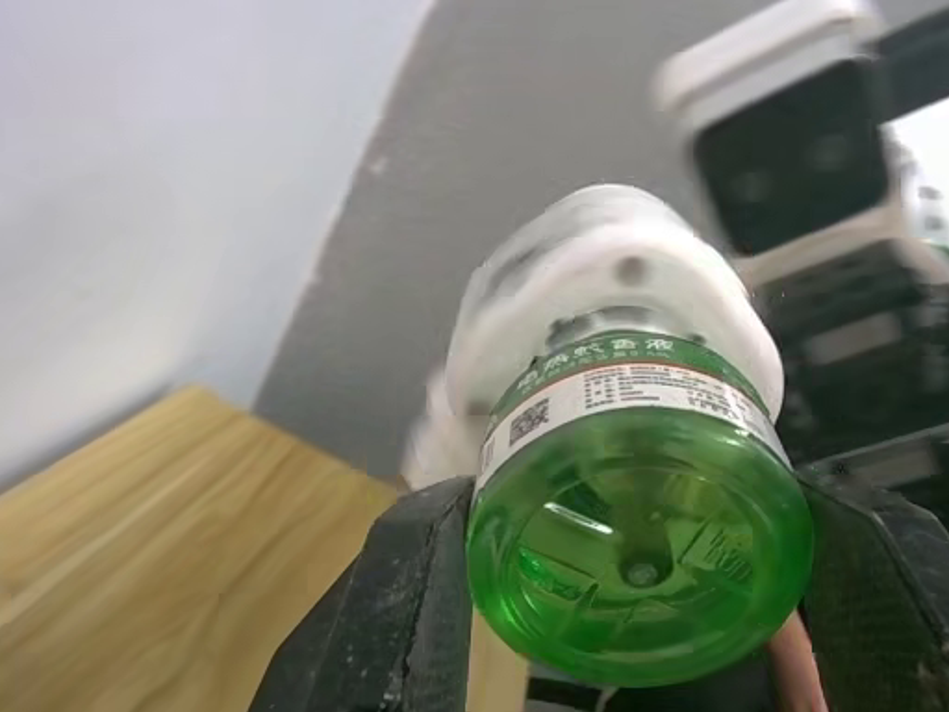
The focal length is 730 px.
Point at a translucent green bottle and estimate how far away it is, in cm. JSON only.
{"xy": [642, 529], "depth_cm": 9.3}
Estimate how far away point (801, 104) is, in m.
0.151
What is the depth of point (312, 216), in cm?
61.2
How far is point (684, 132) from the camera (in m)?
0.159
